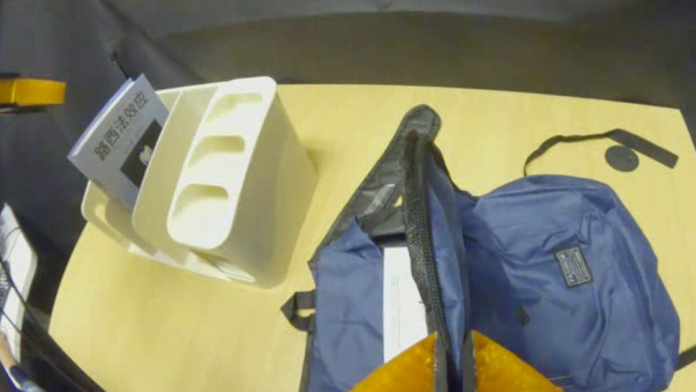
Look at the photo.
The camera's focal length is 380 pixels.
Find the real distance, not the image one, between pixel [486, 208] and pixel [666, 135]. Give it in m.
0.366 m.
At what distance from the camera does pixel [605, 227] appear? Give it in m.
0.321 m.
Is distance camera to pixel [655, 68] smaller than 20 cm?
No.
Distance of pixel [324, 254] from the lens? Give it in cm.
44.7 cm.
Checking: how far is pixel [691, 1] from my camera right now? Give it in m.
0.251 m.
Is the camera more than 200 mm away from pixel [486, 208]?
Yes.
